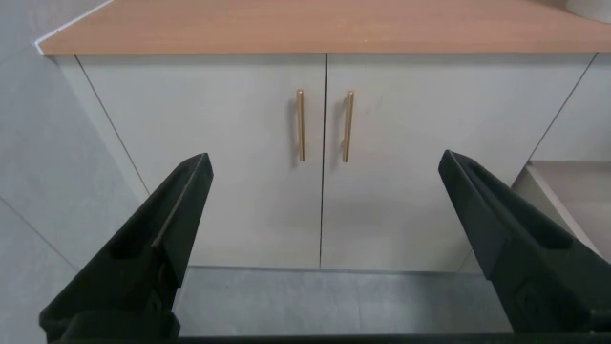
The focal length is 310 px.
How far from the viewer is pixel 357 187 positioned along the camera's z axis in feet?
2.17

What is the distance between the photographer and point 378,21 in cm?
51.0

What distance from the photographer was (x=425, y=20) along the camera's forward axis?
51.2 centimetres

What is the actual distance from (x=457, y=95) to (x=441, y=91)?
0.03 meters

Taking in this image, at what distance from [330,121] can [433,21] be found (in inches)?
9.16

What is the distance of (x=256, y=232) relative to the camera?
797 millimetres

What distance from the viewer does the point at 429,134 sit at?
55.5cm

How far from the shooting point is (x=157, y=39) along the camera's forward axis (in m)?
0.46

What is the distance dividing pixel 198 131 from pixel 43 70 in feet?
0.80

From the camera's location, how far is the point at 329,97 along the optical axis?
20.10 inches

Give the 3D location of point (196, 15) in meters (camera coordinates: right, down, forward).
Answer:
(-0.192, -0.285, 0.554)

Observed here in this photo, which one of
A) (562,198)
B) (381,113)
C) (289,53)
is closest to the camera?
(289,53)

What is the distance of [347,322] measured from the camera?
91.5 centimetres

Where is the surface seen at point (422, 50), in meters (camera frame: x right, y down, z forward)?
(0.167, -0.177, 0.437)

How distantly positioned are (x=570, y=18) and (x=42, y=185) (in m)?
0.89

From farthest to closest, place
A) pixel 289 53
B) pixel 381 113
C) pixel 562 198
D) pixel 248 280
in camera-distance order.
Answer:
pixel 248 280 → pixel 562 198 → pixel 381 113 → pixel 289 53

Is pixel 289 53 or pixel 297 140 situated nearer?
pixel 289 53

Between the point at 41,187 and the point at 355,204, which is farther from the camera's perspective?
the point at 355,204

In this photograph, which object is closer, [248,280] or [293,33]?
[293,33]

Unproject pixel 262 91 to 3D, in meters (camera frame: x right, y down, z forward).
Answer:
(-0.068, -0.137, 0.508)

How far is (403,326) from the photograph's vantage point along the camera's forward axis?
90.5 cm

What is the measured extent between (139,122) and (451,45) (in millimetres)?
528

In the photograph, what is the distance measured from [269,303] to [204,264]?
0.757 ft
